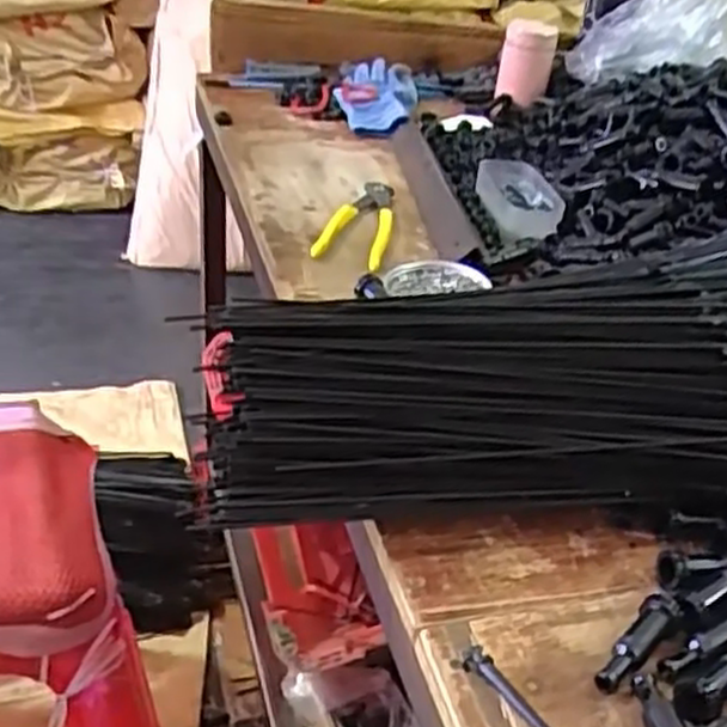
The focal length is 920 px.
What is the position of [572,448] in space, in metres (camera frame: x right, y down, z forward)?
(0.123, 0.051, 0.528)

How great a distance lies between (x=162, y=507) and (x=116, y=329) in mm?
609

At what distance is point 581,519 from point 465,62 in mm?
814

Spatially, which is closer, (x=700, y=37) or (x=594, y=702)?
(x=594, y=702)

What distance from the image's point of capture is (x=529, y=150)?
1040 millimetres

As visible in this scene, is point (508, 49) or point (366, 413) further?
point (508, 49)

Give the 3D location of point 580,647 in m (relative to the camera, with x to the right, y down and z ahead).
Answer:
(0.117, 0.154, 0.476)

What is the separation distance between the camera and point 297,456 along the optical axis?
51.9 cm

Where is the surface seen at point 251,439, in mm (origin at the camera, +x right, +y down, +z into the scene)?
(-62, 44, 521)

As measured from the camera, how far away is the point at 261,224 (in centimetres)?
85.6

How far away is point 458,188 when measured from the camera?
961 millimetres

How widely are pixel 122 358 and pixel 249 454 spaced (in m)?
1.390

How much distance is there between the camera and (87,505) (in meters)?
0.906

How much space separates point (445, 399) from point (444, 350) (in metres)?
0.031

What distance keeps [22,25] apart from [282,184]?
1476 millimetres

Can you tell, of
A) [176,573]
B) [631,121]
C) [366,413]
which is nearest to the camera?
[366,413]

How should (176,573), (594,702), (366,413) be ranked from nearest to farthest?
(594,702) → (366,413) → (176,573)

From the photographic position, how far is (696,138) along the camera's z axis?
94.3 cm

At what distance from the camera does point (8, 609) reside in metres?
0.791

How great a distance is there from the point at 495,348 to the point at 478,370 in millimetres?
18

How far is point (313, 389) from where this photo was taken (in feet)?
1.741

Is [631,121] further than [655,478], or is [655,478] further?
[631,121]

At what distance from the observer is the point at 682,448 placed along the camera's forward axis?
0.527m
